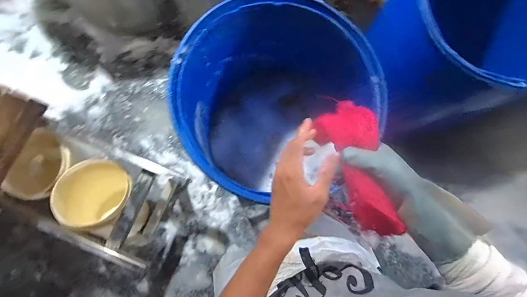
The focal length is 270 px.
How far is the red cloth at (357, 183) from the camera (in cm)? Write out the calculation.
Edges: (343, 100), (381, 235)
Real size ≈ 24.2 cm
Apparent size = √((381 − 343)² + (235 − 100)²) = 140 px
Depth = focal length × real size / apparent size = 270 × 24.2 / 140 = 46.7 cm
